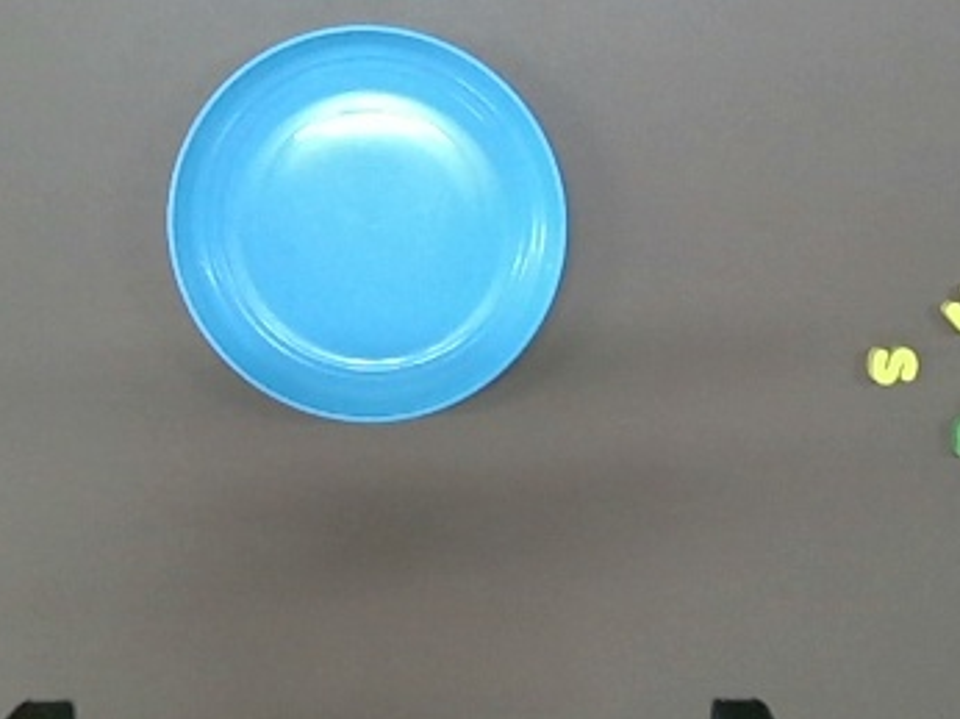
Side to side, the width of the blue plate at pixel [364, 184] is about 19.7 cm.
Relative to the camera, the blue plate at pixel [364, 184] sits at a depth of 55.1 cm.
